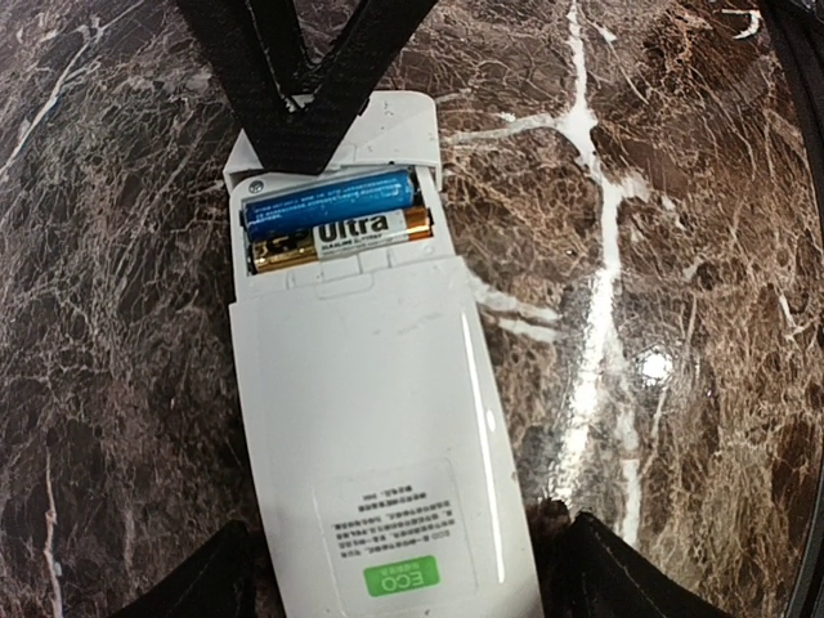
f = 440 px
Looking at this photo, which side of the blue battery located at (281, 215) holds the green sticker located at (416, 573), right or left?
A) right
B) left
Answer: A) right
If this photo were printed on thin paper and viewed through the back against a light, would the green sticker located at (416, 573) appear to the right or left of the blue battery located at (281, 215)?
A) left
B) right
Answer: A) left
